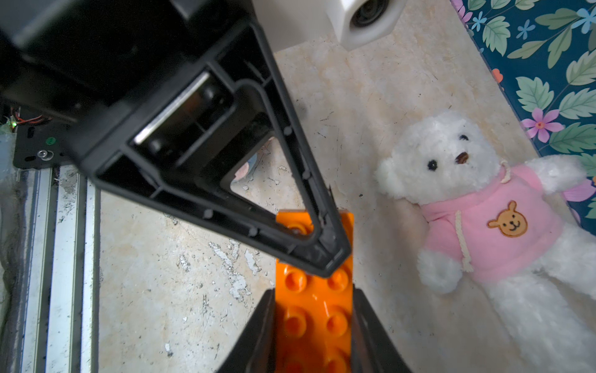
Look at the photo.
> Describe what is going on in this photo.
A black gripper part reaches down over a studded toy brick, which sits between two dark fingers at the bottom of the view. A plush bear in a pink top lies on the worn, pale surface to the right. There is a floral-patterned material in the upper right corner and metal rails along the left side.
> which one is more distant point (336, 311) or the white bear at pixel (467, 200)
The white bear at pixel (467, 200).
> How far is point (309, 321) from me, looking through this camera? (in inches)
Roughly 3.1 inches.
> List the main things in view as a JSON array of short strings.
["black gripper", "orange toy brick", "white teddy bear in a pink top", "floral-patterned material", "metal rails"]
